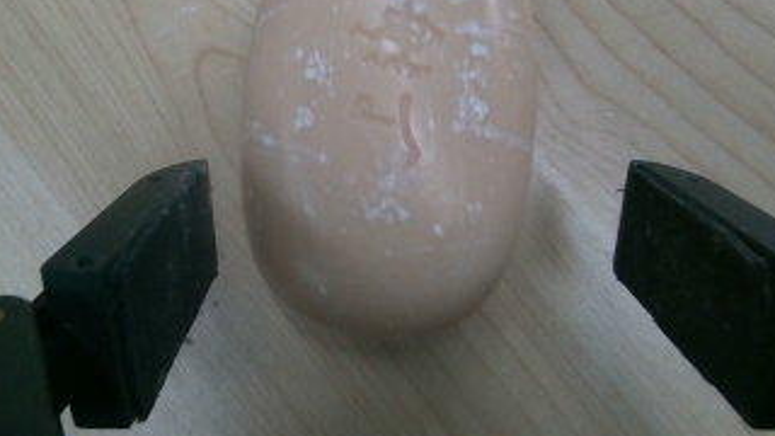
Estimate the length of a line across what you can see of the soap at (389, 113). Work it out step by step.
Physical size ~ 5.6 cm
Edge pixels: (242, 105), (535, 121)
Size in pixels = sqrt((535 - 242)**2 + (121 - 105)**2) = 293 px
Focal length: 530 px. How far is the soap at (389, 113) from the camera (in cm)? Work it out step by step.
Distance = focal length * physical size / size in pixels = 530 * 5.6 / 293 = 10.1 cm
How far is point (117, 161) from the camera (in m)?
0.121
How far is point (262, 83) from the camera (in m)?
0.099
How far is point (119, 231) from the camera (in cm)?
7.0
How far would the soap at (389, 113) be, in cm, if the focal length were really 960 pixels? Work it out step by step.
Distance = focal length * physical size / size in pixels = 960 * 5.6 / 293 = 18.3 cm
